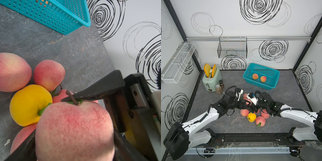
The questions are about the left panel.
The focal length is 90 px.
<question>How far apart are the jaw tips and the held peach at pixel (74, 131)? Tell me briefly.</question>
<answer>Measured at the fingertips, my distance to the held peach at pixel (74, 131) is 1.2 in.</answer>
